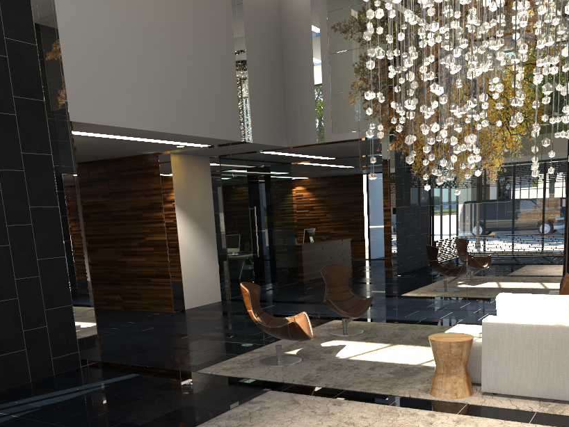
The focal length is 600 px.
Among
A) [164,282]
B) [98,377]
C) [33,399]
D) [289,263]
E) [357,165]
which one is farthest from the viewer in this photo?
[357,165]

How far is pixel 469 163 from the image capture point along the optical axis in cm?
327

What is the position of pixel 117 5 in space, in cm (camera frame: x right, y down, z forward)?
(-200, -243, 803)

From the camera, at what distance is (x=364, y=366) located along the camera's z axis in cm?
619

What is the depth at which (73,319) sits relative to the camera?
22.9ft

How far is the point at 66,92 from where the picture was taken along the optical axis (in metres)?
7.27

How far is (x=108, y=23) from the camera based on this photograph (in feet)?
25.8

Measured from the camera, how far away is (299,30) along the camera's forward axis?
1090cm

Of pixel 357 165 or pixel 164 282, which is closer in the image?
pixel 164 282

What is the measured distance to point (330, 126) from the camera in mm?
10620

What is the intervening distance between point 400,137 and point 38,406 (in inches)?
237

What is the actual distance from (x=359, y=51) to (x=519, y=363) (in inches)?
227

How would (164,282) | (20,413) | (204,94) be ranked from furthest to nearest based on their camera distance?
(164,282)
(204,94)
(20,413)

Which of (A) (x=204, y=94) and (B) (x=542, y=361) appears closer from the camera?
(B) (x=542, y=361)

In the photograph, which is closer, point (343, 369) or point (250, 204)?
point (343, 369)

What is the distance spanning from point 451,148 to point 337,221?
12008 mm

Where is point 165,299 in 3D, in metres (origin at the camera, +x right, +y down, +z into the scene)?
(-2.19, 1.56, 11.00)

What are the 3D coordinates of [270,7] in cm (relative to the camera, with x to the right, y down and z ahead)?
(-22, -330, 1086)

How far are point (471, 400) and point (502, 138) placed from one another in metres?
4.39

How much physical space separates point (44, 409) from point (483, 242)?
262 inches

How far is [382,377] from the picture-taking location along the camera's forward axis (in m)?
5.72

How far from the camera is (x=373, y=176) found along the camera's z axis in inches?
132

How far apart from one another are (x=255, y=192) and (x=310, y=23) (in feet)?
12.4
